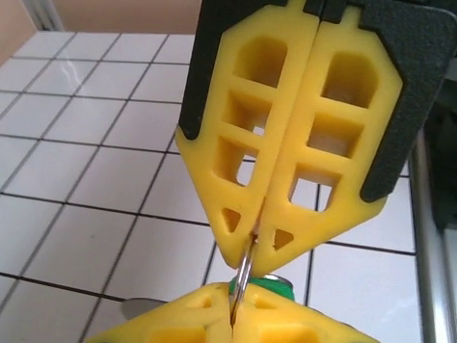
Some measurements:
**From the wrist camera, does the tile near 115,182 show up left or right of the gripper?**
Left

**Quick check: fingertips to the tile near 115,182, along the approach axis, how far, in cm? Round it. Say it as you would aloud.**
Thirty-five centimetres

